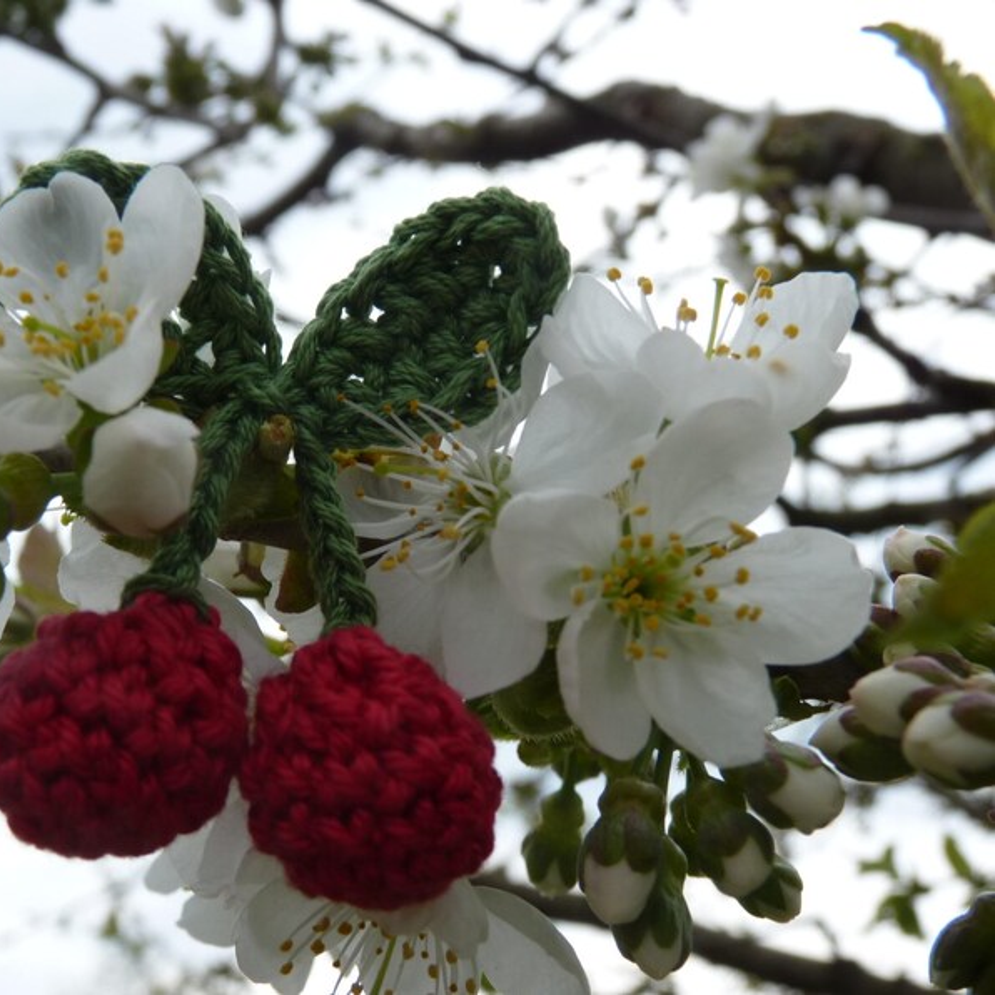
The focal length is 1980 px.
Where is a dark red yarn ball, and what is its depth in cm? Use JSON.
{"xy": [368, 773], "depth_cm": 14.5}
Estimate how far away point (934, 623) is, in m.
0.119
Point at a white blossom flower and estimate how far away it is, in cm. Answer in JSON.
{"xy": [353, 932], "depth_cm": 18.5}
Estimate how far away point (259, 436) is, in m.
0.169
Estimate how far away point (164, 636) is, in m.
0.147
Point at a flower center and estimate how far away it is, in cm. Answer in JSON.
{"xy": [438, 481], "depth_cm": 18.1}
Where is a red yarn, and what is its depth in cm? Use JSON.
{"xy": [112, 730], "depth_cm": 14.4}
